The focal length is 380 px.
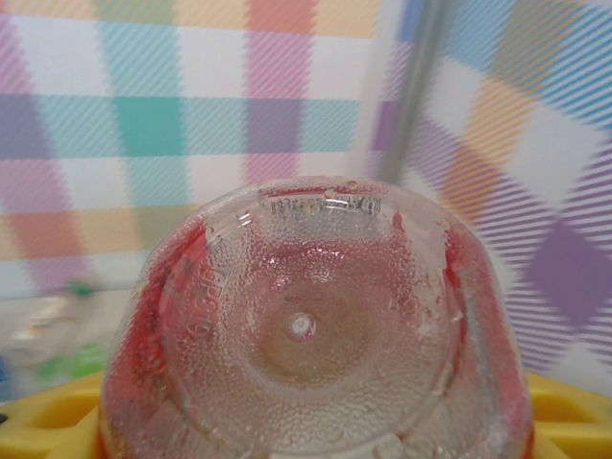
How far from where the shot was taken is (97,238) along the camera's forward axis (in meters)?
0.605

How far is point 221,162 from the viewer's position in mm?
585

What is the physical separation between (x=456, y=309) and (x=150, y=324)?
0.056 metres

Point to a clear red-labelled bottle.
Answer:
[306, 326]

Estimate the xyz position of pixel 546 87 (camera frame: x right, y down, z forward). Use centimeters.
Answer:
(24.7, -14.6, 38.8)

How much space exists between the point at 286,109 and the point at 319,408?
1.776ft

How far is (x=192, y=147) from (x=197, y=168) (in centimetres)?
3.6

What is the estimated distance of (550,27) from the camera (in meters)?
0.379

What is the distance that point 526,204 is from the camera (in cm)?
42.3

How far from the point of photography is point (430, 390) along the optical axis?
62 millimetres

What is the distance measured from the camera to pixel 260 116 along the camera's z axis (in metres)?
0.557

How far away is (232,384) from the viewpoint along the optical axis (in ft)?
0.222

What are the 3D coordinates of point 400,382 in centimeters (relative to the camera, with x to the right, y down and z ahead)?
(1.6, 2.7, 6.6)

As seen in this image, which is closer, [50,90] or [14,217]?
[50,90]

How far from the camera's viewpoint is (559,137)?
1.242 feet

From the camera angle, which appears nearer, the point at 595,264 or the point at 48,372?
the point at 595,264

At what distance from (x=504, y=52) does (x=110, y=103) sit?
490 millimetres

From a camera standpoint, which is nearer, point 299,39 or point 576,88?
point 576,88
